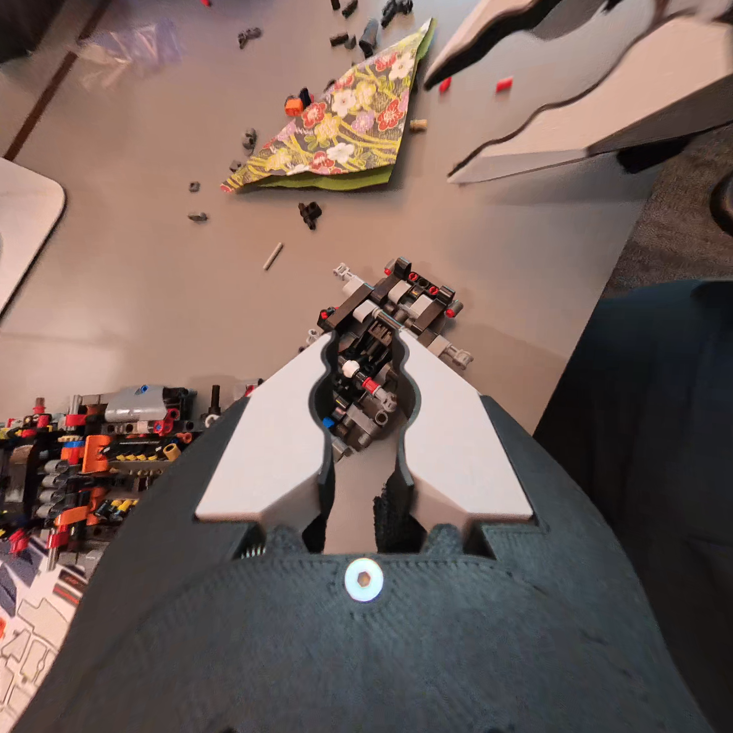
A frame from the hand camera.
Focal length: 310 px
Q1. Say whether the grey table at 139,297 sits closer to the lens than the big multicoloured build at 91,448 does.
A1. No

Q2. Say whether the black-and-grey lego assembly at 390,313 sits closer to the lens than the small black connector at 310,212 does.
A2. Yes

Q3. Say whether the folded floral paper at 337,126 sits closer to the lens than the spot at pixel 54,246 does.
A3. Yes

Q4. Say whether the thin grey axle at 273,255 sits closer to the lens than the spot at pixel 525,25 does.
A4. No

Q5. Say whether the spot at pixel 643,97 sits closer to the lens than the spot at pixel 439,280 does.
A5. Yes

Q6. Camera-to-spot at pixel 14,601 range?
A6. 23.4 cm

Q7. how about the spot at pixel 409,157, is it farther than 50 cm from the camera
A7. No

